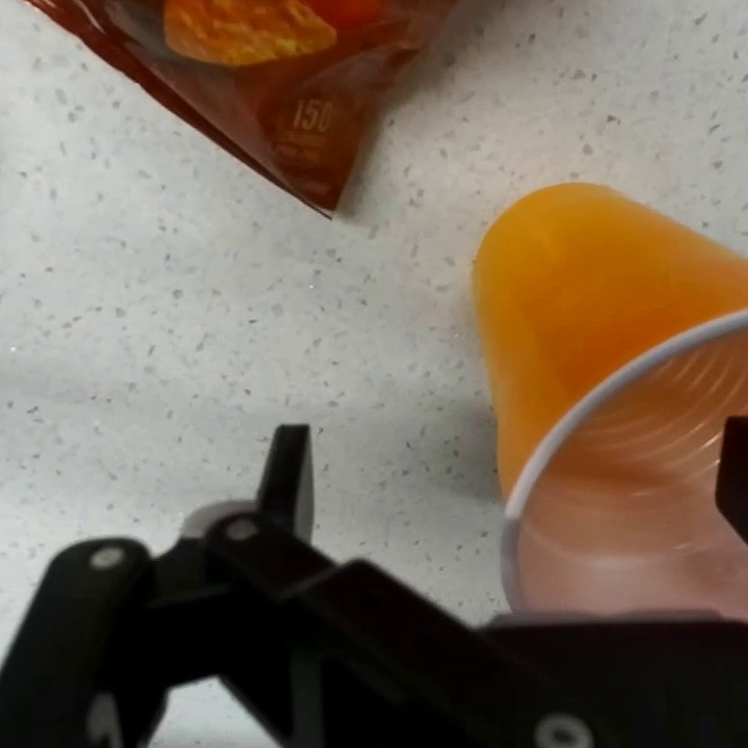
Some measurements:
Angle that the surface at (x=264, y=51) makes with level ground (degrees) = 24 degrees
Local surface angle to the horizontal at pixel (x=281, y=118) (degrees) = 35 degrees
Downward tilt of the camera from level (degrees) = 59 degrees
